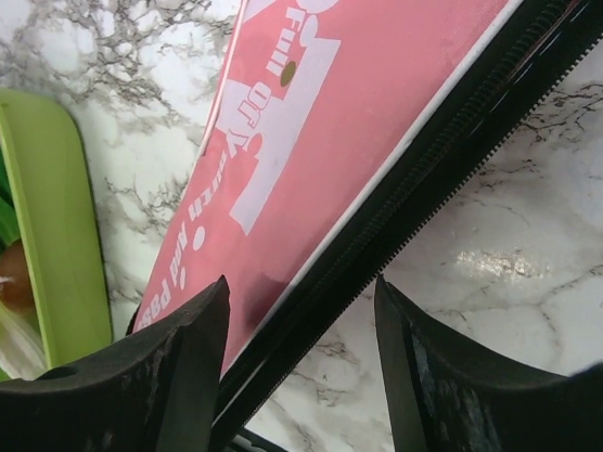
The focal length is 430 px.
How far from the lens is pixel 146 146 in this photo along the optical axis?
0.385 meters

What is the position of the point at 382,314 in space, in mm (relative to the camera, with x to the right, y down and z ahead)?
(26, 28, 134)

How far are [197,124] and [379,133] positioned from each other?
240mm

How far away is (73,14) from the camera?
416mm

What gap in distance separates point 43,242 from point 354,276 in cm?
37.9

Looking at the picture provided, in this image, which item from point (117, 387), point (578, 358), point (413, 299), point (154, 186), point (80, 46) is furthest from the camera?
point (80, 46)

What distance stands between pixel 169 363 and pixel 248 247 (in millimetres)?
82

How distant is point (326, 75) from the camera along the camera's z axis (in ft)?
0.518

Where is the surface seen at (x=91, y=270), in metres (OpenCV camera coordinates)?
(-0.228, 0.049, 0.470)

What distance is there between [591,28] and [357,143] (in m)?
0.067

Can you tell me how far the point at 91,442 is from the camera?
60mm

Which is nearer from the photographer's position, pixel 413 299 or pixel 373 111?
pixel 373 111

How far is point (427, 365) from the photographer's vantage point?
0.079 m

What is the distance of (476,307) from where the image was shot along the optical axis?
225 mm

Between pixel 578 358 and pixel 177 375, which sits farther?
pixel 578 358

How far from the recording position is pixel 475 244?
0.219 m

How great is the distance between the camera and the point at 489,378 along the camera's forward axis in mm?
65

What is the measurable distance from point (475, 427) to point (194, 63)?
325 millimetres

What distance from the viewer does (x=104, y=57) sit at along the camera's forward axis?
0.397m

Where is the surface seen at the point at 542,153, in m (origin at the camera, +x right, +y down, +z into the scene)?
(0.111, -0.033, 0.191)

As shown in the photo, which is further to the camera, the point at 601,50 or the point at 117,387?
the point at 601,50

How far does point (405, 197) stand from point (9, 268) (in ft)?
1.395

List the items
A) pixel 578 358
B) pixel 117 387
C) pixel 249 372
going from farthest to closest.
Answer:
1. pixel 578 358
2. pixel 249 372
3. pixel 117 387
